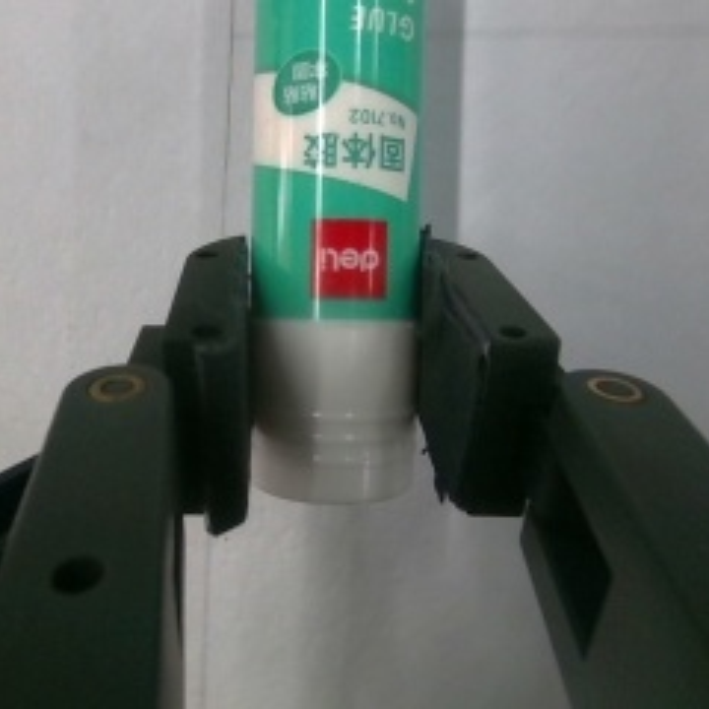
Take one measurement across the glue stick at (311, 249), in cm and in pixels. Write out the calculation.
Real span ≈ 2.5 cm
Opposite edges: (252, 248), (417, 252)
Span in the image = √((417 - 252)² + (252 - 248)²) = 165 px
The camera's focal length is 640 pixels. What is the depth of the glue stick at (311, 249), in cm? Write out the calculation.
Depth = focal length · real span / span in the image = 640 · 2.5 / 165 = 9.7 cm
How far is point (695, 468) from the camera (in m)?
0.06
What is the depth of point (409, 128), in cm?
9.2
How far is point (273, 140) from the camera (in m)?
0.09
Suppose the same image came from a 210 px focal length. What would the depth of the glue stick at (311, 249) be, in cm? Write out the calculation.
Depth = focal length · real span / span in the image = 210 · 2.5 / 165 = 3.2 cm
